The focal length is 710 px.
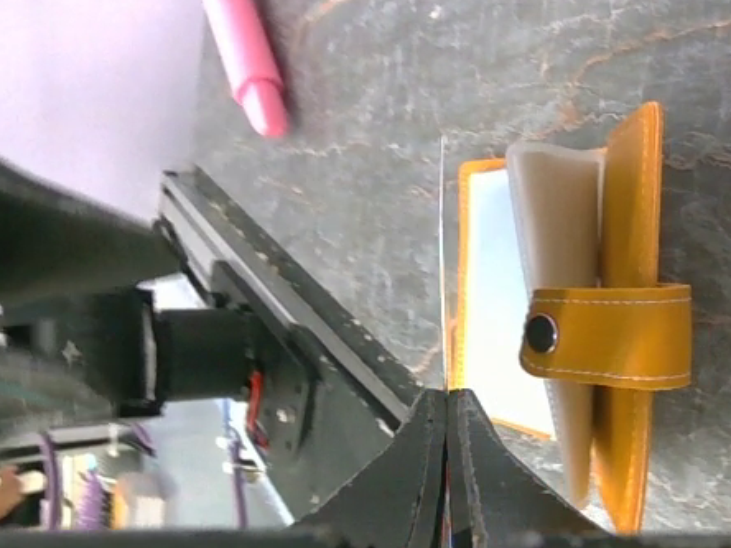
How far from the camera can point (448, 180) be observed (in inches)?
12.46

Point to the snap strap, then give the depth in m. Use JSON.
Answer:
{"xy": [608, 336], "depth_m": 0.161}

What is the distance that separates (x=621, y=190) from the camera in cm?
17.0

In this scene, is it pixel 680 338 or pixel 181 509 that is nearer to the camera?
pixel 680 338

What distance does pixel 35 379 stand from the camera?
0.541 feet

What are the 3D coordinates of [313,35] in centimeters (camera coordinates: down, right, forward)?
(-14.2, -2.9, 44.2)

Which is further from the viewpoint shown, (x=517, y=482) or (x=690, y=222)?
(x=690, y=222)

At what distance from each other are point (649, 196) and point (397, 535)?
0.372 feet

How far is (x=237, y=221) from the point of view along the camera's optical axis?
56.3 cm

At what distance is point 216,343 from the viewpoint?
18.78 inches

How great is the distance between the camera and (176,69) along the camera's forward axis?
721 mm

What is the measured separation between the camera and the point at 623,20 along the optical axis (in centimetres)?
22.9

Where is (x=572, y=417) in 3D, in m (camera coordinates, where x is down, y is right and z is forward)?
(0.037, 0.053, 0.176)

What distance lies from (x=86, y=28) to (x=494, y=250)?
53.3 cm

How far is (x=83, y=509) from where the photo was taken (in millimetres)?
885

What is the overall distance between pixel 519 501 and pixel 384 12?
1.067ft

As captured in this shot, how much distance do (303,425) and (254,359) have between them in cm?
7.5

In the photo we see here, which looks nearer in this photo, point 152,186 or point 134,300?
point 134,300
